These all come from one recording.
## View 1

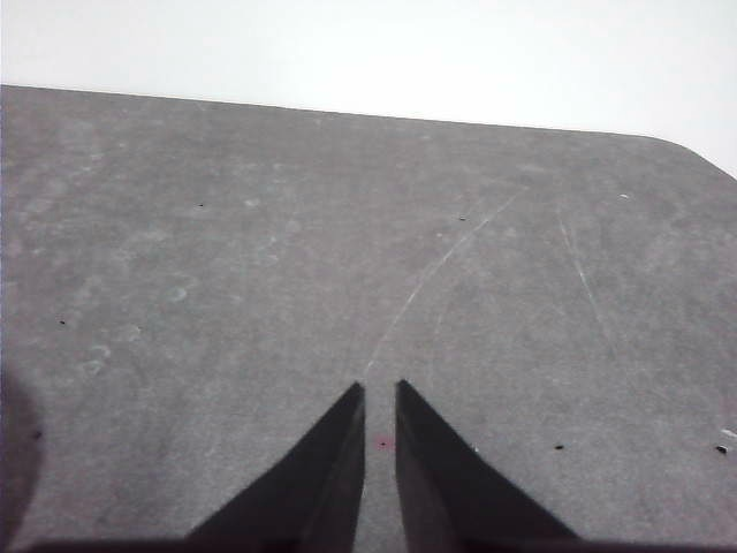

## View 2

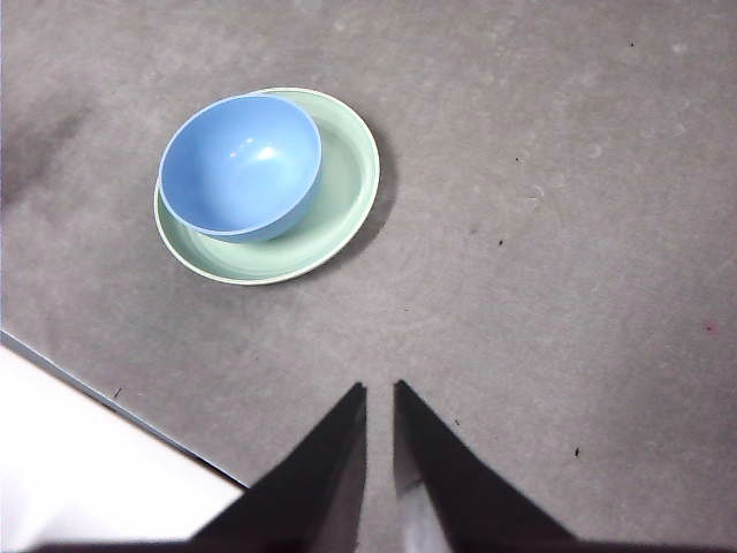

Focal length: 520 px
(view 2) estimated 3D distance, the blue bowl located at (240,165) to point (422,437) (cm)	42.2
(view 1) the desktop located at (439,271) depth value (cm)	38.9
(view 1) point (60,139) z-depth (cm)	51.4
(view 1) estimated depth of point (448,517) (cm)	7.0
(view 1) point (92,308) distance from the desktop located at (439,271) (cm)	23.1
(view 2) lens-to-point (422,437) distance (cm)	9.3
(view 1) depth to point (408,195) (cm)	49.6
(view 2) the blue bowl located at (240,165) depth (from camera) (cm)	47.2
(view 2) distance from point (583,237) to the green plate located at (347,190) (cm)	19.9
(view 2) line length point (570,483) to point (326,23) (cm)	48.6
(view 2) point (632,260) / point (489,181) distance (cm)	12.9
